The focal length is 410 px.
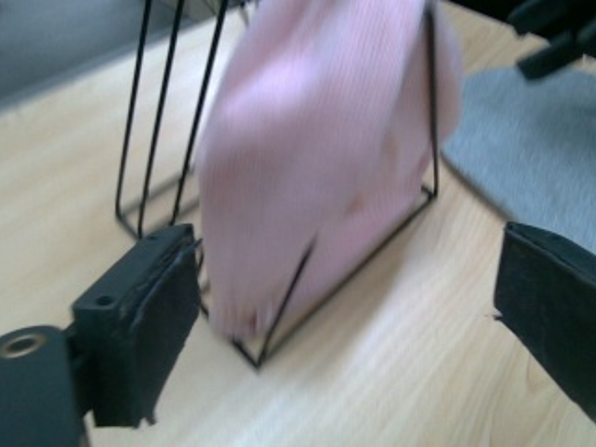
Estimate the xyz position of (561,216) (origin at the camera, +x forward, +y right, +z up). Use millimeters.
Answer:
(302, 200, 5)

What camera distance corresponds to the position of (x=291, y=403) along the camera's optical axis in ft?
0.744

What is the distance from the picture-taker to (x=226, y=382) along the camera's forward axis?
0.765 ft

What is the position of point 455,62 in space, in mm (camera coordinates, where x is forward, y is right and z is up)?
(189, 74, 76)

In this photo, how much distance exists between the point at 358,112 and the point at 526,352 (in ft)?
0.659

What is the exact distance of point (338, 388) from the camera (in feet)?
0.761

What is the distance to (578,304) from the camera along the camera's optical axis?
7.2cm

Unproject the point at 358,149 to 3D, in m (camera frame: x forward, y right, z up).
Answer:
(0.139, 0.021, 0.025)

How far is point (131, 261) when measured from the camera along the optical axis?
0.079 meters

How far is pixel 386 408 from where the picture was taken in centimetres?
22.5

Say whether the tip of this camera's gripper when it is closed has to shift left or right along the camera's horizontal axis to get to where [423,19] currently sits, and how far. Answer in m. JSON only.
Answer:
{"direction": "right", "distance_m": 0.035}

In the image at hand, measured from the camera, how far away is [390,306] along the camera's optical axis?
0.263 meters

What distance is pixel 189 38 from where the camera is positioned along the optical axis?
0.460 meters

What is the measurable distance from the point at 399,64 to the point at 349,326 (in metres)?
0.170

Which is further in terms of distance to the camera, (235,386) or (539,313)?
(235,386)

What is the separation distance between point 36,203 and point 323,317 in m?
0.235

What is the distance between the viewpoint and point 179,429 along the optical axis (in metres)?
0.219

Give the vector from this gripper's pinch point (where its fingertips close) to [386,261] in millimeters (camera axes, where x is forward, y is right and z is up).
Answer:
(170, 51, -19)

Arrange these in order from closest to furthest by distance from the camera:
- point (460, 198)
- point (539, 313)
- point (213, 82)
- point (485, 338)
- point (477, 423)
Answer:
1. point (539, 313)
2. point (477, 423)
3. point (485, 338)
4. point (460, 198)
5. point (213, 82)

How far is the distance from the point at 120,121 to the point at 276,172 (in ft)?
0.902

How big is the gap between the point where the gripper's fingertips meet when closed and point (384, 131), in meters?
0.049

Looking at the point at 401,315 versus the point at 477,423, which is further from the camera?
the point at 401,315

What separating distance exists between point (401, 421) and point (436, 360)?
0.043 metres

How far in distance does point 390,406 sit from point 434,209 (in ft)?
0.503

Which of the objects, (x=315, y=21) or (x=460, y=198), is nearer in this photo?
(x=315, y=21)

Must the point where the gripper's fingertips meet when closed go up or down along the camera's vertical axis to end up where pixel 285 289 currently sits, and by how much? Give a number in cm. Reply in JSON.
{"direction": "down", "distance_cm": 2.6}

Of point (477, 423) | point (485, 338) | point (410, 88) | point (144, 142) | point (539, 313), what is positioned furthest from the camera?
point (144, 142)
